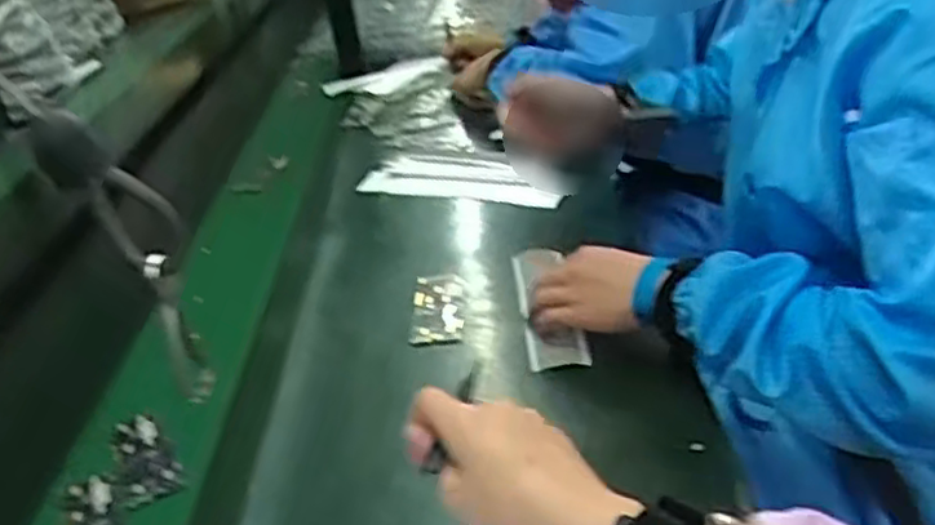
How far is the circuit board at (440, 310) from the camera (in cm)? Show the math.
Edge pixels: (437, 274), (437, 344)
Real span ≈ 6.8 cm
Apparent span = 344 - 274 = 70 px
Focal length ≈ 880 px
Depth = focal length × real span / apparent span = 880 × 6.8 / 70 = 85.5 cm
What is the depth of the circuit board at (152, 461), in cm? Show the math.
Edge pixels: (121, 421), (160, 500)
Real span ≈ 7.1 cm
Apparent span = √((160 - 121)² + (500 - 421)²) = 88 px
Depth = focal length × real span / apparent span = 880 × 7.1 / 88 = 71.0 cm
